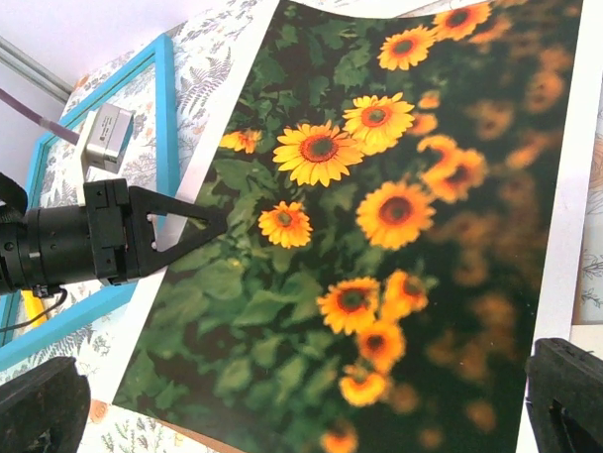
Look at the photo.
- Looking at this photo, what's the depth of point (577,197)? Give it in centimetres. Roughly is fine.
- Close to 27 centimetres.
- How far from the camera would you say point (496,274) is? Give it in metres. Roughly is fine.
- Point (496,274) sits about 0.27 metres away.
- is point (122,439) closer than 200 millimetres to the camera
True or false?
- False
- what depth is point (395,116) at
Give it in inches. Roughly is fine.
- 14 inches from the camera.
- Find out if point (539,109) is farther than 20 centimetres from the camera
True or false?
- True
